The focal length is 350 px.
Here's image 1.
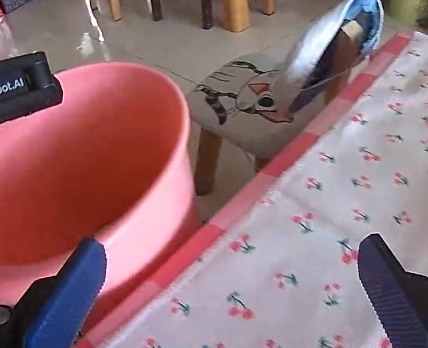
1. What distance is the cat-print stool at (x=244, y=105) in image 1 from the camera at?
61.5 centimeters.
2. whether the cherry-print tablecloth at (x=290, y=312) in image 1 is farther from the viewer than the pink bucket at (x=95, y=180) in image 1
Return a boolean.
False
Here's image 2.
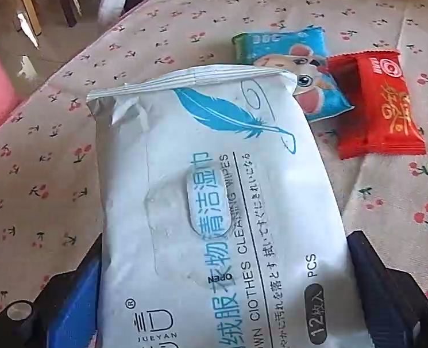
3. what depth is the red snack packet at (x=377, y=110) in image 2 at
18.4 centimeters.
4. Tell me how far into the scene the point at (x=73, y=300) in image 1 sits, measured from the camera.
8.9 centimeters.
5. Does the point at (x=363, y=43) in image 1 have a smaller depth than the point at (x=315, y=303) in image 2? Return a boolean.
False
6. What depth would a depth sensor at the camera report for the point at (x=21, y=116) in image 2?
29.7 centimeters.
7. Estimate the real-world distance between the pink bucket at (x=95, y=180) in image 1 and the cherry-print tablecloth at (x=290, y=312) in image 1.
25.9 centimeters.
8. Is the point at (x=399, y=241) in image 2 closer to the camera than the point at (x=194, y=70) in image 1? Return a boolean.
True
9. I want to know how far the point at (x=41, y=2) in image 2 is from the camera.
209.1 centimeters.
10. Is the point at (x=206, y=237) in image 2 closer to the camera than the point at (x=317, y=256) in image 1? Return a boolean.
True
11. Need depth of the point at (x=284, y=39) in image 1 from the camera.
128.1 centimeters.
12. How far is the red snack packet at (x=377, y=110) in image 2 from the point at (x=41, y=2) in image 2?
260.3 centimeters.
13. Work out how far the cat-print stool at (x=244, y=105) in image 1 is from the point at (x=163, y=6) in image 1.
134.4 centimeters.
